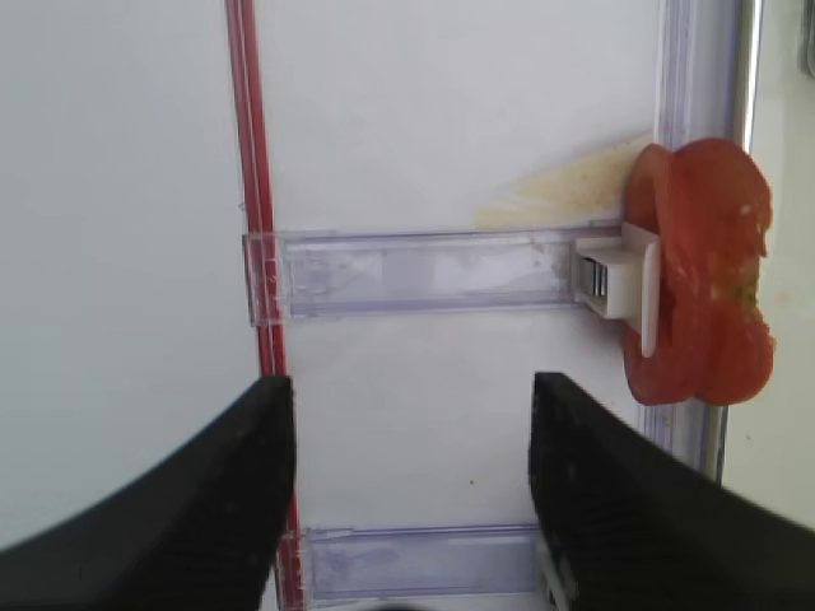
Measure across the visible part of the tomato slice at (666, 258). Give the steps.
Physical size ≈ 8.6 cm
Opposite edges: (665, 403), (668, 152)
Size in pixels = √((668 − 665)² + (403 − 152)²) = 251 px
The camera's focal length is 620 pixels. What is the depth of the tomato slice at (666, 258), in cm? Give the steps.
Distance = focal length × physical size ÷ size in pixels = 620 × 8.6 ÷ 251 = 21.2 cm
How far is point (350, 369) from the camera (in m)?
0.272
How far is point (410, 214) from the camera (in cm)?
25.6
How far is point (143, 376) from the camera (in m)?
0.273
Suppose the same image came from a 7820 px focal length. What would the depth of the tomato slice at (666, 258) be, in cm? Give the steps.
Distance = focal length × physical size ÷ size in pixels = 7820 × 8.6 ÷ 251 = 267.9 cm
